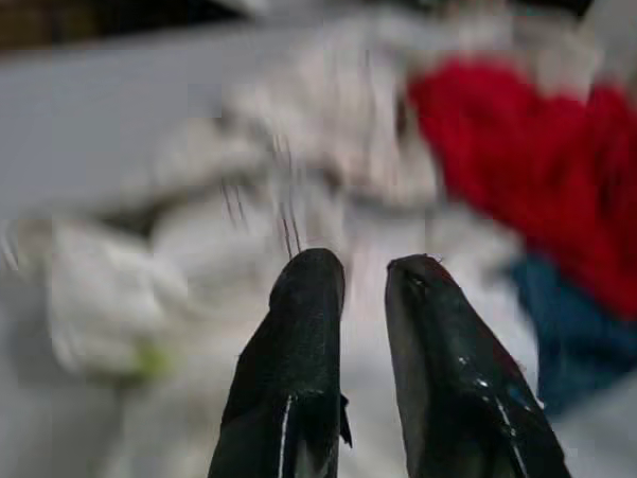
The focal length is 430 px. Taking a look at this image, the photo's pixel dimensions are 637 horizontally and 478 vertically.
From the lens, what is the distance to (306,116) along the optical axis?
31.7cm

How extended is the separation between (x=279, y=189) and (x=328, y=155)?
41 millimetres

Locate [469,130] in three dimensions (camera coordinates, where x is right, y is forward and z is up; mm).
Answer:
(118, 330, 84)

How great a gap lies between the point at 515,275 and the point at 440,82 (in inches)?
7.16

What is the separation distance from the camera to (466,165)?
317 millimetres

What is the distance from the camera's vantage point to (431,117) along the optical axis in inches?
13.87

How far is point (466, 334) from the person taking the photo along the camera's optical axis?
66mm

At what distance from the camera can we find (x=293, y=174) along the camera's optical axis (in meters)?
0.281

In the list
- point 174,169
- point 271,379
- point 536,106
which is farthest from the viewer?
point 536,106

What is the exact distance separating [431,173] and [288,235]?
0.130 m

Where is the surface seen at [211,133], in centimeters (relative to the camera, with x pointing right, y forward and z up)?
(-7.7, 31.0, 7.7)

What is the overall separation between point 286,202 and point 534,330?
185mm

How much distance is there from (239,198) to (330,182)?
62 mm

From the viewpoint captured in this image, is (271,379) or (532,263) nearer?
(271,379)

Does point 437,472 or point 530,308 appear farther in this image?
point 530,308

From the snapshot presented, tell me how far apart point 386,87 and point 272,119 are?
140 mm

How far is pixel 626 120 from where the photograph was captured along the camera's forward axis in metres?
0.307

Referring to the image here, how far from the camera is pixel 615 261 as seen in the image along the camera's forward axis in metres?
0.285

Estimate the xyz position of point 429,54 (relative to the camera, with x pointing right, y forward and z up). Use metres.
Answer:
(0.105, 0.398, 0.174)

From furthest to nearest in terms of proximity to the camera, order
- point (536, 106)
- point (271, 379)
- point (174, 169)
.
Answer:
point (536, 106) → point (174, 169) → point (271, 379)

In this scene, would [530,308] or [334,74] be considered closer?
[530,308]

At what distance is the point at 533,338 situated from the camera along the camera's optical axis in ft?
0.831

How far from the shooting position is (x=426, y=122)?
35.3cm
